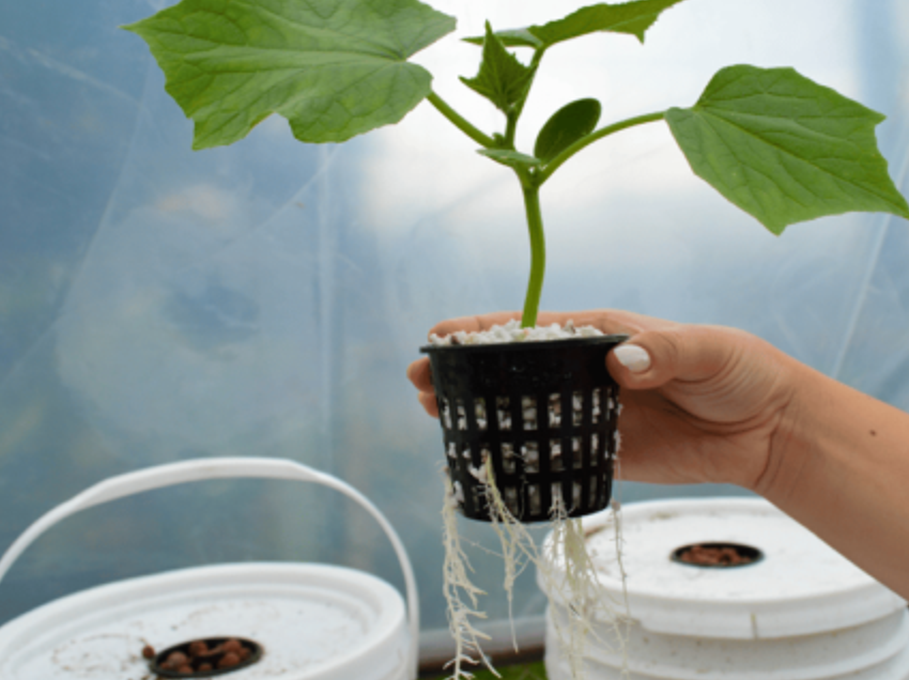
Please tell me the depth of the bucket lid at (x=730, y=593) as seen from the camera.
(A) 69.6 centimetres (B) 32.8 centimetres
(A)
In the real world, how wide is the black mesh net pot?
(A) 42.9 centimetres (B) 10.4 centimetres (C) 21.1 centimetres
(B)
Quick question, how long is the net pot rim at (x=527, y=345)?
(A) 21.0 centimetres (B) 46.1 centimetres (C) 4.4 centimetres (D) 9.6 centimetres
(D)
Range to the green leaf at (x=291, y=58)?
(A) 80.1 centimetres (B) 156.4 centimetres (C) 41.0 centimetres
(C)
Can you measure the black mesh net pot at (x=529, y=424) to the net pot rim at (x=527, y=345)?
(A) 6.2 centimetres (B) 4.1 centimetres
(B)
